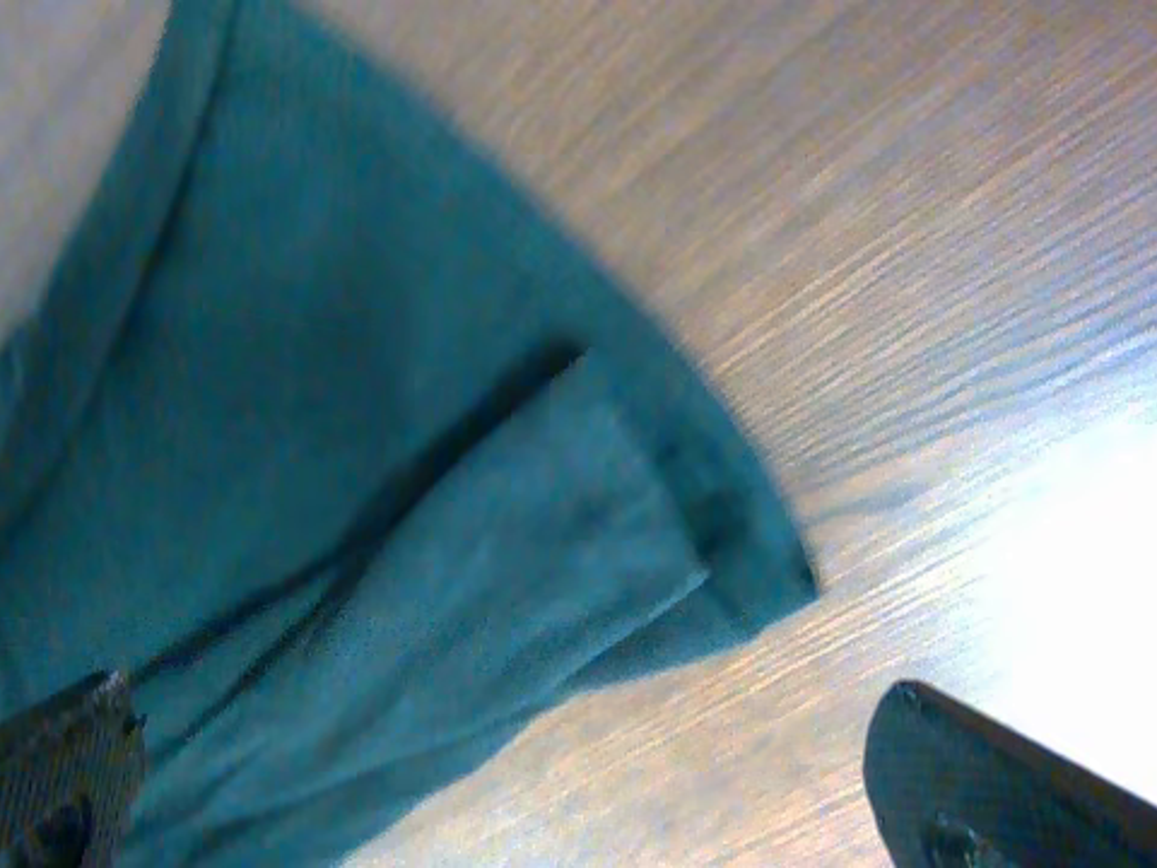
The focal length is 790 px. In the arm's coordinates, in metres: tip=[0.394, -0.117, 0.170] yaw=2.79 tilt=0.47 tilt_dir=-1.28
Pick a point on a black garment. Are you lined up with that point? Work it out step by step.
Black garment: at (336, 481)
Spot straight below the gripper: (659, 505)
Offset right in the picture: about -0.123 m
Offset up in the picture: about 0.003 m
Picture right, in the arm's axes = (cos(yaw), sin(yaw)) = (cos(2.79), sin(2.79)) = (-0.939, 0.344)
Picture up, in the arm's axes = (-sin(yaw), cos(yaw)) = (-0.344, -0.939)
Move = offset right * picture right + offset up * picture up = -0.123 * (-0.939, 0.344) + 0.003 * (-0.344, -0.939) = (0.114, -0.045) m
Goal = tip + move = (0.394, -0.117) + (0.114, -0.045) = (0.508, -0.162) m
Distance to move = sqrt(0.114^2 + (-0.045)^2) = 0.123 m
Lined up (within 0.02 m)? 0.123 >= 0.02, so no
